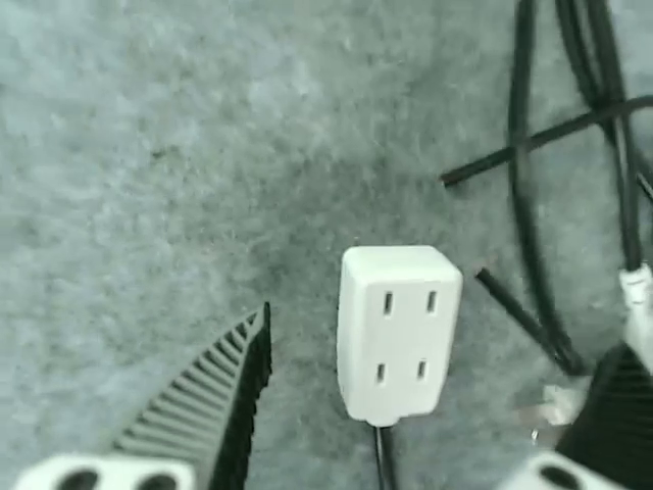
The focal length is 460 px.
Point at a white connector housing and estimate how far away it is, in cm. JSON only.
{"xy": [400, 291], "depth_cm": 12.0}
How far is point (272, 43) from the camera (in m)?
0.128
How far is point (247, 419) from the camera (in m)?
0.097
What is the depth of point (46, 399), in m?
0.135
